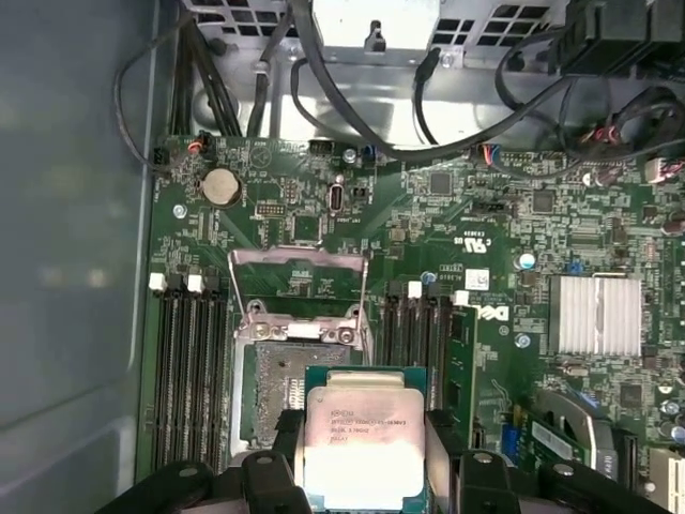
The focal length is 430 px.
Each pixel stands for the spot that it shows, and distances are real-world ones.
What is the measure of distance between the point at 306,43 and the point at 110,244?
131 millimetres

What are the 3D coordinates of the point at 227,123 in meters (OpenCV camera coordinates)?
(-0.067, -0.083, 0.253)

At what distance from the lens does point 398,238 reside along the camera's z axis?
236mm

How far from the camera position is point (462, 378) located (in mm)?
208

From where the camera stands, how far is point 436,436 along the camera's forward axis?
134 millimetres

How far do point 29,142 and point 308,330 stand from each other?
0.482 ft

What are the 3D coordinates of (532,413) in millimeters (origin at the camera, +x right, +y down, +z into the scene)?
(95, 75, 207)

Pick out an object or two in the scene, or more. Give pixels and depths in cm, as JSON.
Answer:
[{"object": "open socket", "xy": [280, 389], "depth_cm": 23.1}, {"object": "chip", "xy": [363, 423], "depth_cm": 15.5}]

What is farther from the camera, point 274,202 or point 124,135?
point 274,202

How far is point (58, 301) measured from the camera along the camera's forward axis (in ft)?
0.553

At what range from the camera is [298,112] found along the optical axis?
10.06 inches

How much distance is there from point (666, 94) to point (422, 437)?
217 millimetres

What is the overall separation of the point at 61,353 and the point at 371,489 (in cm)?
13.5

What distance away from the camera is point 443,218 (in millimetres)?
238

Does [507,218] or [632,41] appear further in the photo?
[507,218]

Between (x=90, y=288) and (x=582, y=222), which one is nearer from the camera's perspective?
(x=90, y=288)

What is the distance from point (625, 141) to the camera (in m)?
0.245

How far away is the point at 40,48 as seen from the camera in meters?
0.150
